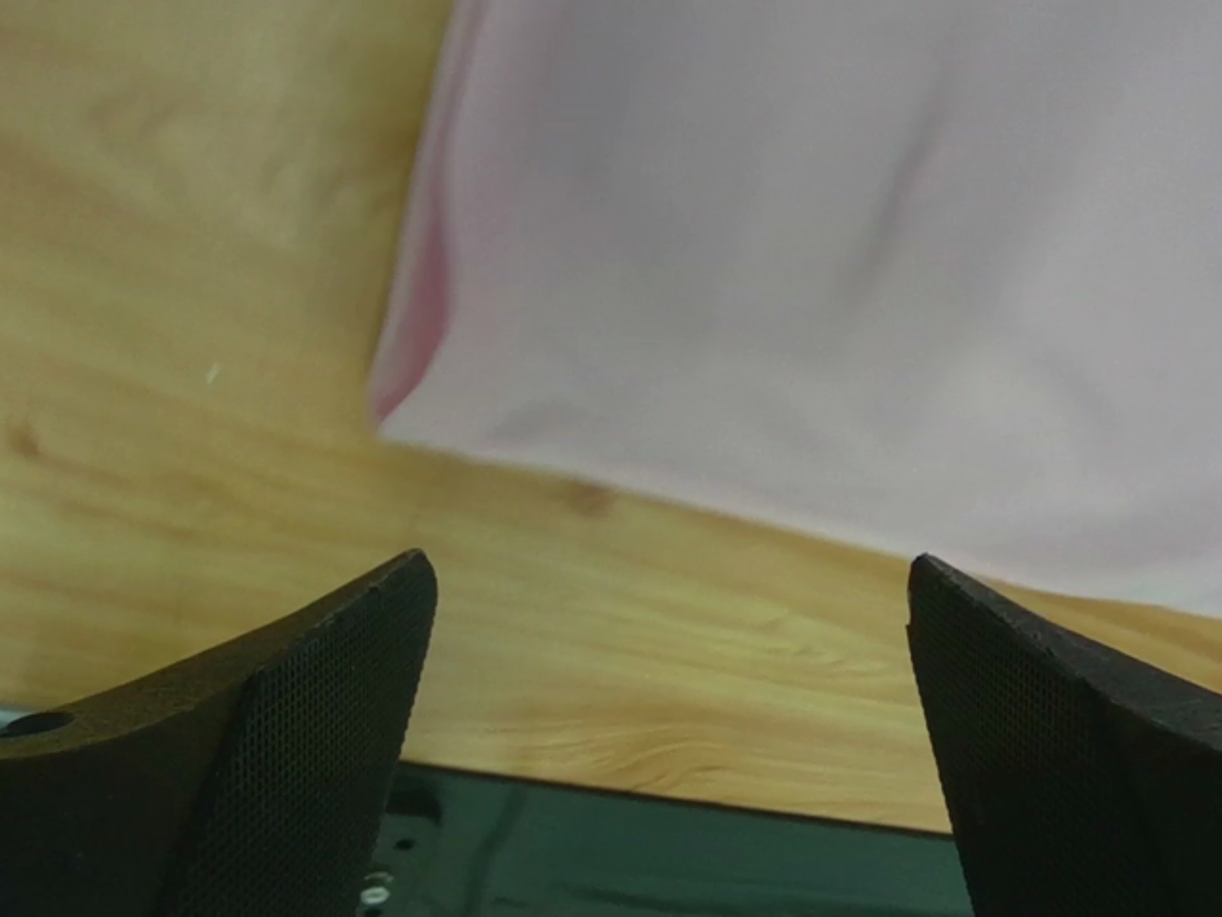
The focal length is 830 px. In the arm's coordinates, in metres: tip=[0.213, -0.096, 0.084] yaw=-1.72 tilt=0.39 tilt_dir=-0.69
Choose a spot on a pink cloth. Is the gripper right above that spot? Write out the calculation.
Pink cloth: at (969, 281)
Spot straight below the gripper: (604, 376)
Gap right in the image ≈ 0.102 m
Gap up in the image ≈ 0.021 m
Image right, in the arm's axes = (cos(yaw), sin(yaw)) = (cos(-1.72), sin(-1.72)) = (-0.149, -0.989)
Image up, in the arm's axes = (-sin(yaw), cos(yaw)) = (0.989, -0.149)
Move = gap right × image right + gap up × image up = 0.102 × (-0.149, -0.989) + 0.021 × (0.989, -0.149) = (0.006, -0.104) m
Goal = tip + move = (0.213, -0.096) + (0.006, -0.104) = (0.219, -0.200) m
Length of the move = √(0.006² + (-0.104)²) = 0.104 m
Lined up (within 0.02 m)? 0.104 ≥ 0.02, so no
